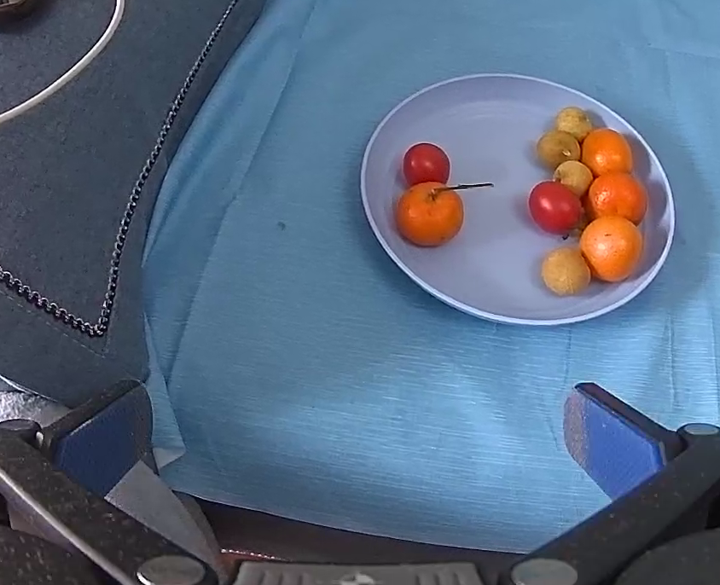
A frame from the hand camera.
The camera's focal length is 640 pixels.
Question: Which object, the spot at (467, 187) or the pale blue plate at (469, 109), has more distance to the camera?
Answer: pale blue plate

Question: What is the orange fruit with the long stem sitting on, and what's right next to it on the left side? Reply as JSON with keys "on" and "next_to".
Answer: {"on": "plate", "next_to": "red tomato"}

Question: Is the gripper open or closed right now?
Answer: The gripper is open.

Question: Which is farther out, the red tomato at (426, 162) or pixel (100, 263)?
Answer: red tomato at (426, 162)

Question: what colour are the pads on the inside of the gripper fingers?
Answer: dark blue

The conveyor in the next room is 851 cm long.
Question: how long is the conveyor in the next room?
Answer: 851 cm

